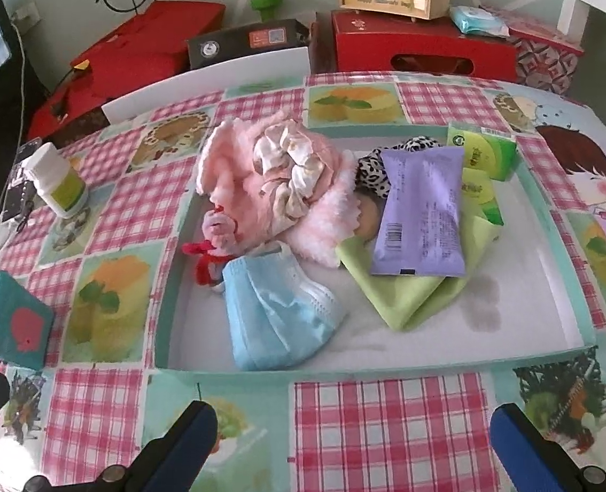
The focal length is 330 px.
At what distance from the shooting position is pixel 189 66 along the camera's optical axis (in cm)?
50.5

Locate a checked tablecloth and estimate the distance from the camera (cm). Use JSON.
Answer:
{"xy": [387, 453], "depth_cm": 15.7}

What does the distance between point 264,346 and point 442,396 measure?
0.377 ft

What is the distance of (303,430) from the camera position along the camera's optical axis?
17.5 centimetres

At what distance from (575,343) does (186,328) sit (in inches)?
11.33

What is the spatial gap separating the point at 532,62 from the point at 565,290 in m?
0.587

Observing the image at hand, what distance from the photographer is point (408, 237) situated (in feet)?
0.676

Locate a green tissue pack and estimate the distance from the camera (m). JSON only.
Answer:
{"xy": [483, 150], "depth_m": 0.254}

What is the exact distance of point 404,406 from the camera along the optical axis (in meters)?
0.173

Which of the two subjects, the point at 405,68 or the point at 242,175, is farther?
the point at 405,68

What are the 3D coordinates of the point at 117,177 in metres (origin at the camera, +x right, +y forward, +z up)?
(-0.253, 0.391, 0.103)

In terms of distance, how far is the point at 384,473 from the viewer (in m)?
0.150

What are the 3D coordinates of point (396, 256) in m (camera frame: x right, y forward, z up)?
(0.061, 0.207, -0.006)

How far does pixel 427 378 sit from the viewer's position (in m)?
0.181

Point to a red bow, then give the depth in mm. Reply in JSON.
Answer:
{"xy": [199, 249], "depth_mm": 237}

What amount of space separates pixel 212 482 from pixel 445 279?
20.5 cm

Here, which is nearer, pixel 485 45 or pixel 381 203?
pixel 381 203

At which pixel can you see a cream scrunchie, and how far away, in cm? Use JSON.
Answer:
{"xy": [290, 161], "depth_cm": 24.5}

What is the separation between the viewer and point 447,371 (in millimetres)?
171

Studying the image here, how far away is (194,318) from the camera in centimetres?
23.4

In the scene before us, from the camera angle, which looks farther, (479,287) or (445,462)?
(479,287)

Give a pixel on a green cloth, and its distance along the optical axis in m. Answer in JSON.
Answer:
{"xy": [410, 292], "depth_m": 0.197}

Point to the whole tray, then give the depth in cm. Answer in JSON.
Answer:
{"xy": [550, 231], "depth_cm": 20.8}
